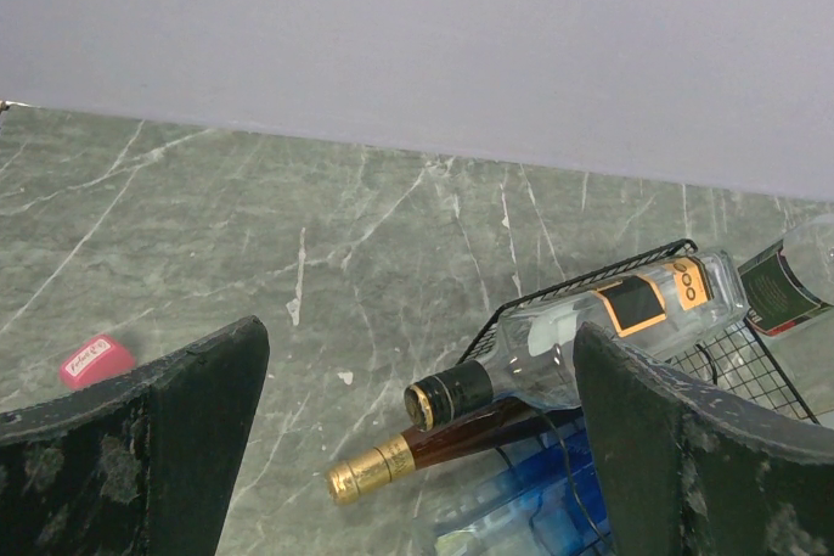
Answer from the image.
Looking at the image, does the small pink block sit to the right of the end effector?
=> No
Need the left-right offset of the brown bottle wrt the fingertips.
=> 5.9 cm right to line up with the brown bottle.
